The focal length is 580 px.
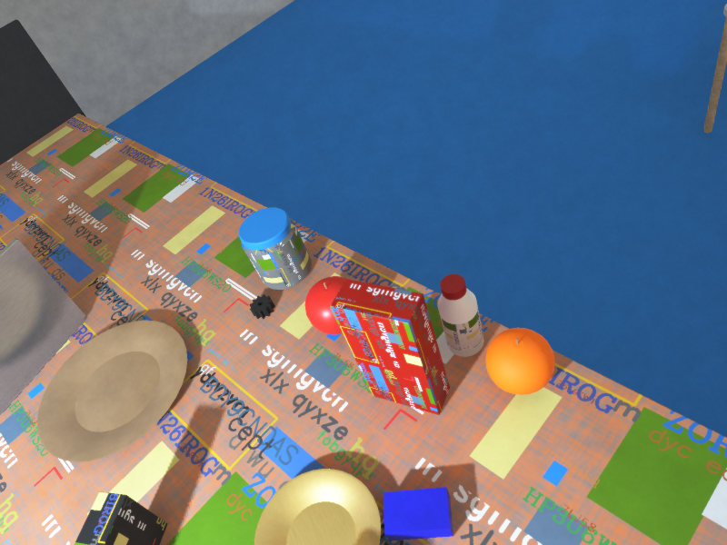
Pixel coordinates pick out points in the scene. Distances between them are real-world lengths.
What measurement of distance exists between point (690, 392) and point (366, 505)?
3.957 feet

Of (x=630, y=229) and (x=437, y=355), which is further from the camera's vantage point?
(x=630, y=229)

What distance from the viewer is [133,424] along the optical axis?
81.3 centimetres

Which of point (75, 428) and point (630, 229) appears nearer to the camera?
point (75, 428)

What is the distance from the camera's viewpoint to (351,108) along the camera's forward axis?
2.855 metres

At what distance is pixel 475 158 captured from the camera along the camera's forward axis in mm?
2356

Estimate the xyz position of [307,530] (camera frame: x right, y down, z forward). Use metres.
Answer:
(-0.063, 0.292, 0.656)

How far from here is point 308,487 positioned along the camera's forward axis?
0.680 meters

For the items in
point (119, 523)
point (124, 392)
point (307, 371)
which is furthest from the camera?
point (124, 392)

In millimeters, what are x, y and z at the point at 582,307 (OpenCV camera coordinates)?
(664, 106, 1759)

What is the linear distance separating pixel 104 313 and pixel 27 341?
0.128 metres

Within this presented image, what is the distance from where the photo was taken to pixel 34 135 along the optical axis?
5.006 ft

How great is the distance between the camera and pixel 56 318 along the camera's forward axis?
94.4 centimetres

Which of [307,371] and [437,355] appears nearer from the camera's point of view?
[437,355]

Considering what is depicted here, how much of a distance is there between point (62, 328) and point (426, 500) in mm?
677

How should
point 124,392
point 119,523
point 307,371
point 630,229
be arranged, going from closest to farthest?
point 119,523, point 307,371, point 124,392, point 630,229

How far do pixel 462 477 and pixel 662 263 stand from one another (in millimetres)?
1419

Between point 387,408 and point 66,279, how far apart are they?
70.9cm

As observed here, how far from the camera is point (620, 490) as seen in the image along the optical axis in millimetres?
604

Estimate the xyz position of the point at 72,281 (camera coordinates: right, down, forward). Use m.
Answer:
(-0.546, 0.016, 1.086)

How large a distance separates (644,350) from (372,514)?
125.0 centimetres

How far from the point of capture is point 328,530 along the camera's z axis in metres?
0.649

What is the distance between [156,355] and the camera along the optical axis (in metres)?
0.894
